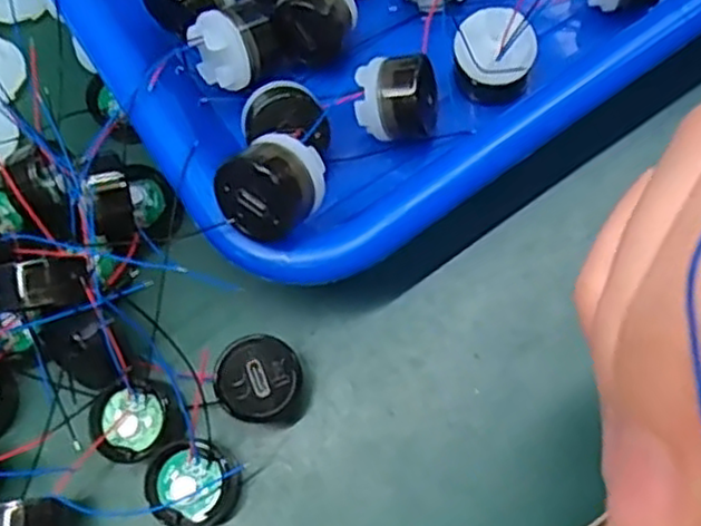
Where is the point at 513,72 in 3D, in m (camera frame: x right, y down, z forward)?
(0.042, -0.050, 0.203)

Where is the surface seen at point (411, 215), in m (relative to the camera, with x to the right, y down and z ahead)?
(0.015, -0.011, 0.186)

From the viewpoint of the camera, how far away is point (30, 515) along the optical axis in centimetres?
18.9

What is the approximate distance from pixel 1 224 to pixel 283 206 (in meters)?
0.089

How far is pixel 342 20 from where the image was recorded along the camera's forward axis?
0.215 meters

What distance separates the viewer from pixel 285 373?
7.67 inches

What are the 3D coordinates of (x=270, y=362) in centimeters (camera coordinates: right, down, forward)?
(-2.0, 2.5, 19.5)

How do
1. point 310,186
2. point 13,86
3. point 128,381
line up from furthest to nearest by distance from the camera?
point 13,86, point 128,381, point 310,186

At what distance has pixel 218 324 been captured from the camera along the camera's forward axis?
213 millimetres

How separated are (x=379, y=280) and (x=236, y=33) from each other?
0.075m

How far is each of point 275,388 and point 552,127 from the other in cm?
9.2

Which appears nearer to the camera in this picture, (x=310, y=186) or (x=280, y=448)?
(x=310, y=186)

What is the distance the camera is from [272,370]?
194 millimetres

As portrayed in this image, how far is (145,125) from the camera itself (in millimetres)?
202

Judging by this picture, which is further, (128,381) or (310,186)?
(128,381)

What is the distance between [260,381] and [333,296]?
32mm

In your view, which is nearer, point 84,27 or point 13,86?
point 84,27

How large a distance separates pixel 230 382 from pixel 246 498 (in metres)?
0.031

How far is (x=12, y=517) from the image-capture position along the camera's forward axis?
187 millimetres

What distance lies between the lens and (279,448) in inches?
7.95

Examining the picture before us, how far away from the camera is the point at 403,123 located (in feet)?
0.666

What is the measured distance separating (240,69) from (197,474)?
0.345 ft

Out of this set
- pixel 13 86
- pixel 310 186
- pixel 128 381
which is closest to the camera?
pixel 310 186
